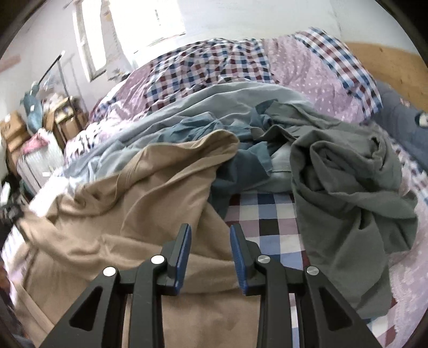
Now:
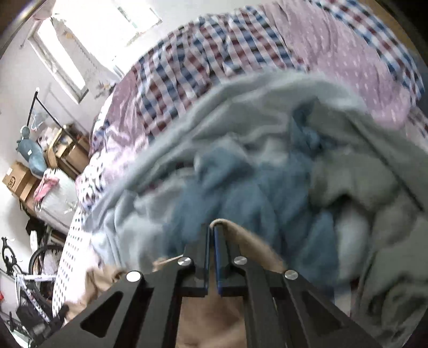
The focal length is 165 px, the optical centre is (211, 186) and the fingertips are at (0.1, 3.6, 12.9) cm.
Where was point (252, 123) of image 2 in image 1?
[226, 110]
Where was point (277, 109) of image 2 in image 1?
[247, 104]
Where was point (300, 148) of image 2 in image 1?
[255, 124]
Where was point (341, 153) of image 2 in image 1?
[287, 128]
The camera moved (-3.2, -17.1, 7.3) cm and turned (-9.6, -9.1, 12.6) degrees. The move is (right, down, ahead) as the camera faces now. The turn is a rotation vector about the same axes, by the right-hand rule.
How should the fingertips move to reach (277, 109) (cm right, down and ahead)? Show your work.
Match in image 1: (247, 104)
Lens distortion: too large to triangulate
Estimated depth ≈ 27.6 cm
Right of the camera ≈ 12.9 cm
Down from the camera ≈ -14.8 cm
Offset = (right, down, depth) − fingertips = (12.9, -14.8, 27.6) − (0.1, 3.6, 12.9) = (12.8, -18.4, 14.7) cm
If I closed now, would that point be between the fingertips? no
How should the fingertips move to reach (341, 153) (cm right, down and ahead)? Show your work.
Match in image 1: (287, 128)
Lens distortion: too large to triangulate
Estimated depth ≈ 20.7 cm
Right of the camera ≈ 21.8 cm
Down from the camera ≈ -5.4 cm
Offset = (right, down, depth) − fingertips = (21.8, -5.4, 20.7) − (0.1, 3.6, 12.9) = (21.7, -9.0, 7.8) cm
If I closed now, would that point be between the fingertips? no
